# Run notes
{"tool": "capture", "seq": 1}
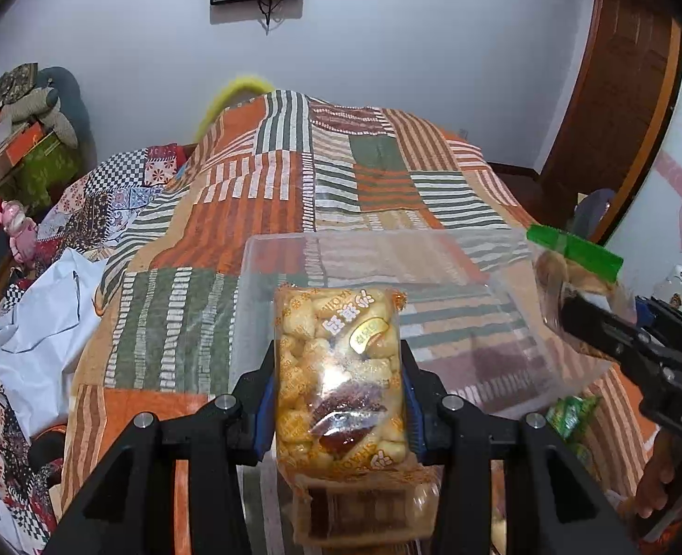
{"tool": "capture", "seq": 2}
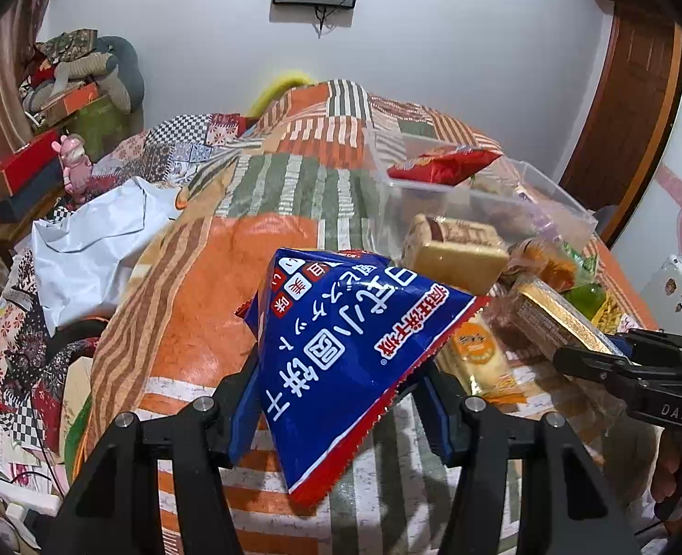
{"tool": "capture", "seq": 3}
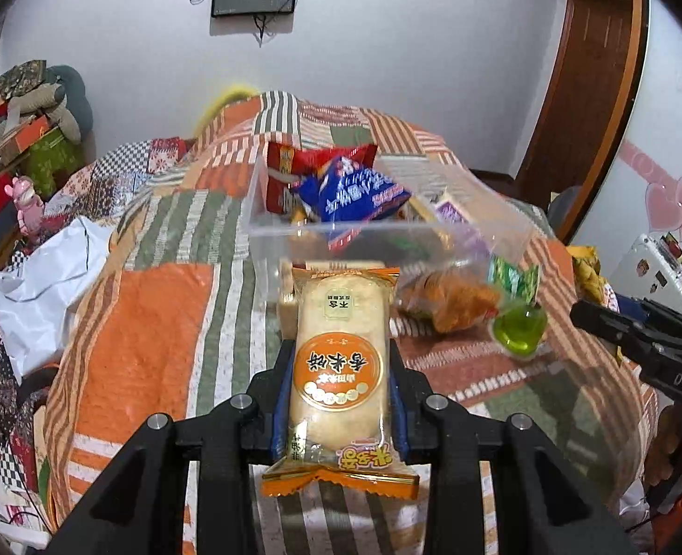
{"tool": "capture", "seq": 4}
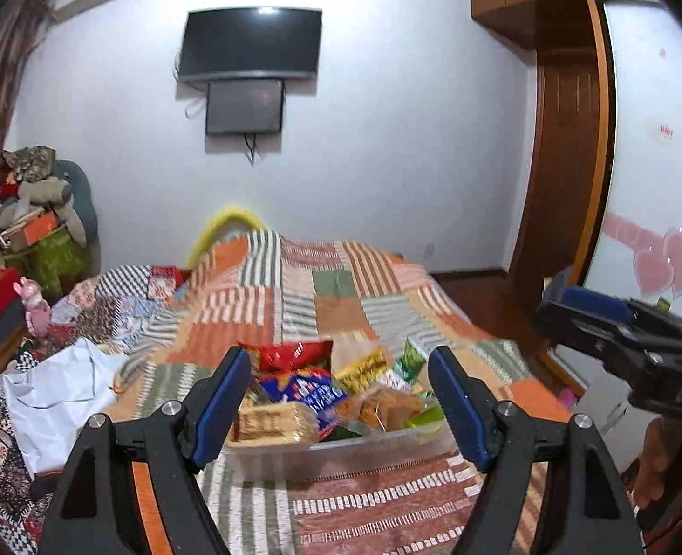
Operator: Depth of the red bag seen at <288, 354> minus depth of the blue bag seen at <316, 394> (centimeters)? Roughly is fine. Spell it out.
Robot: six centimetres
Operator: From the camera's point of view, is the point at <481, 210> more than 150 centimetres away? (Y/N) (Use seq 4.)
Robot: Y
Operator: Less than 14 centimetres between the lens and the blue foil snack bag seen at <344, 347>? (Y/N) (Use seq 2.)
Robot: Y
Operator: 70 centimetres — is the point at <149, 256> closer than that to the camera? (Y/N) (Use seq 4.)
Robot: N
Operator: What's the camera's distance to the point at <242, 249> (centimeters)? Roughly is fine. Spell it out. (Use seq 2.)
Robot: twenty-five centimetres
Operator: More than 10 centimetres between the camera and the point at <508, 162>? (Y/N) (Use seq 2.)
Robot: Y
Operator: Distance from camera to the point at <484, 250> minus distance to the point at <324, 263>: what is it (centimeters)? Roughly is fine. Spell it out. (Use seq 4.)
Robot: one hundred thirty-three centimetres
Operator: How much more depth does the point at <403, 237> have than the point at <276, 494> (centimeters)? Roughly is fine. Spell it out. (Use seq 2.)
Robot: twelve centimetres
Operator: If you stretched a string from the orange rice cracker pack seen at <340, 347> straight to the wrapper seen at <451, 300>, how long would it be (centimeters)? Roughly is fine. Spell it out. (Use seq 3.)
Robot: twelve centimetres
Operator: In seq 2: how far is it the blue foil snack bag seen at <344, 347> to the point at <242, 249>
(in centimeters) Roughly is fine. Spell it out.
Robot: nineteen centimetres
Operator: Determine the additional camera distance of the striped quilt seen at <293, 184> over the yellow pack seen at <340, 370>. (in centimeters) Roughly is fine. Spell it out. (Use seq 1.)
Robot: thirty-three centimetres
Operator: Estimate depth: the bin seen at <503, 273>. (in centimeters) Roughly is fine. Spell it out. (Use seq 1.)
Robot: thirty-two centimetres
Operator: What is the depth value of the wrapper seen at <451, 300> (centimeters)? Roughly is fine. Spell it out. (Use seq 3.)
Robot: nineteen centimetres
